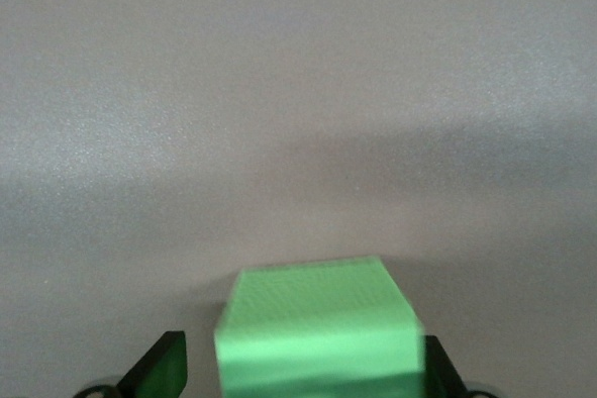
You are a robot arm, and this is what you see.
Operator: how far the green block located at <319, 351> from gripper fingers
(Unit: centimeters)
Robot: 5.0 centimeters
